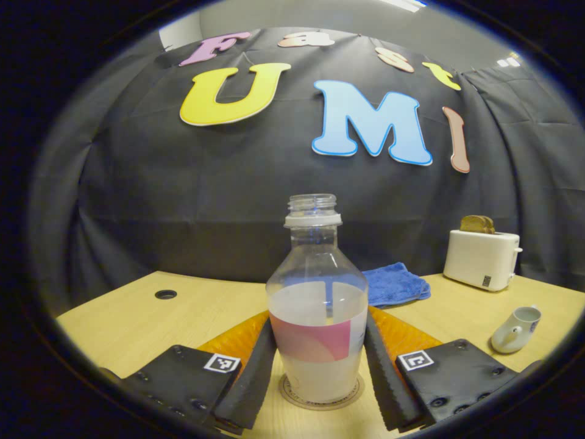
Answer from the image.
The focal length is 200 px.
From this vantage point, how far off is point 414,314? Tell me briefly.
Point 414,314 lies at roughly 291 mm from the camera.
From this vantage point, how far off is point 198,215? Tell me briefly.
Point 198,215 lies at roughly 487 mm from the camera.
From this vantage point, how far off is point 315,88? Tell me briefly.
Point 315,88 lies at roughly 493 mm from the camera.
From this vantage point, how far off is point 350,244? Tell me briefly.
Point 350,244 lies at roughly 505 mm from the camera.
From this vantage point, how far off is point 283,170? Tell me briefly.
Point 283,170 lies at roughly 493 mm from the camera.
